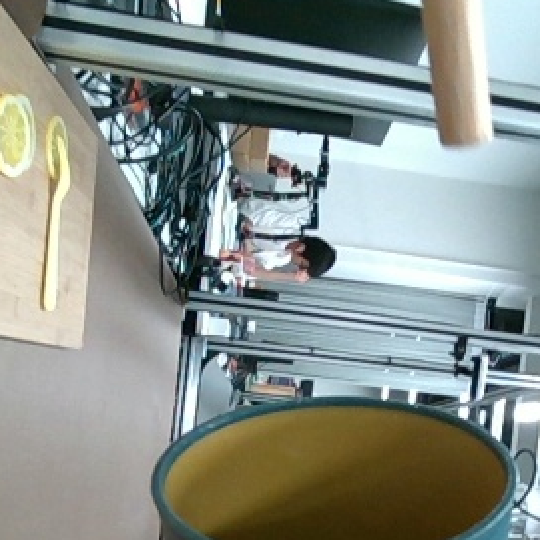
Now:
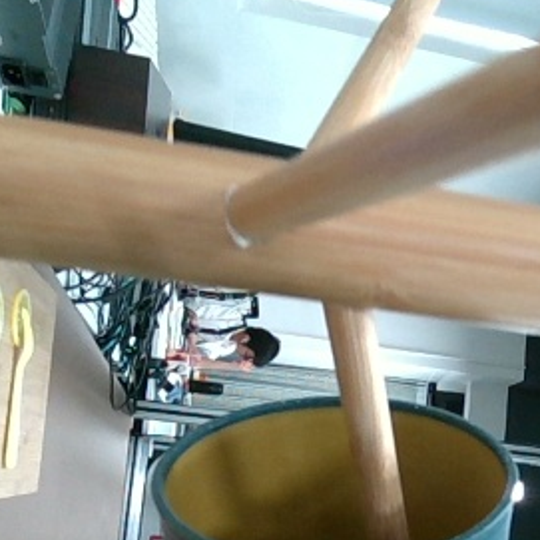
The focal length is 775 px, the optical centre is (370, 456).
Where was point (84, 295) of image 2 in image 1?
[129, 156]
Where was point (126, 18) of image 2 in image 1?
out of view
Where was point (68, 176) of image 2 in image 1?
out of view
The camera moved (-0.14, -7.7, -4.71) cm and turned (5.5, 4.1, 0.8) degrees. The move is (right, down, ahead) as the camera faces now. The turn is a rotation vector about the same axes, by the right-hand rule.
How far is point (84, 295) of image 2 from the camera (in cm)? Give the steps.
Match in image 1: (129, 156)
Lens distortion: small
With the camera's turn undone = (129, 156) rotated by (-5.5, -4.1, -0.8) degrees = (72, 236)
Disparity in y = 236 - 295 = -59 px
Pixels from centre = 236 - 456 = -220 px
Depth = (focal length * move down - pixels from centre * move ahead) / disparity = (775 * (-7.7) - (-220) * (-4.71)) / (-59) = (-5967.5 - 1036.2) / (-59) = -7003.7 / (-59) = 118.7 cm
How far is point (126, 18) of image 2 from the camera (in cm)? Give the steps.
Match in image 1: out of view, so can't triangulate
Depth ≈ 96.2 cm
